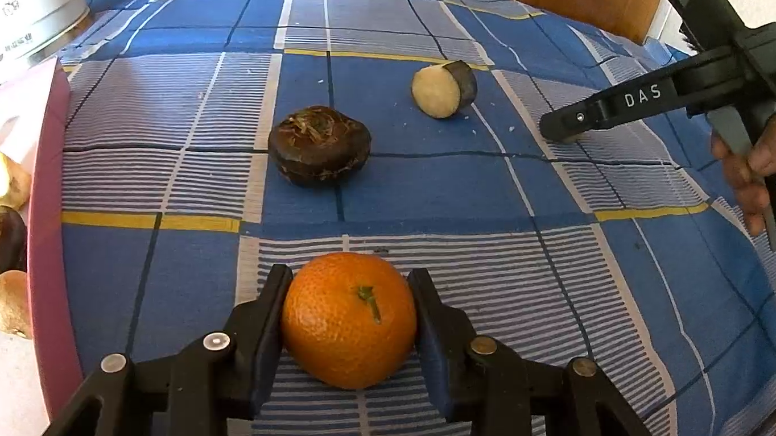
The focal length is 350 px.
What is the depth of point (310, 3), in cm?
32.1
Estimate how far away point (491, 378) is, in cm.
6.2
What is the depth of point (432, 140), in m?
0.191
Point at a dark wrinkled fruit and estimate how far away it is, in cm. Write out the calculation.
Pixel: (316, 146)
Opposite edges: (279, 170), (358, 121)
Apparent size = sqrt((358 - 279)**2 + (170 - 121)**2) = 93 px
True size ~ 4.2 cm
Distance from the camera = focal length * true size / apparent size = 350 * 4.2 / 93 = 15.8 cm
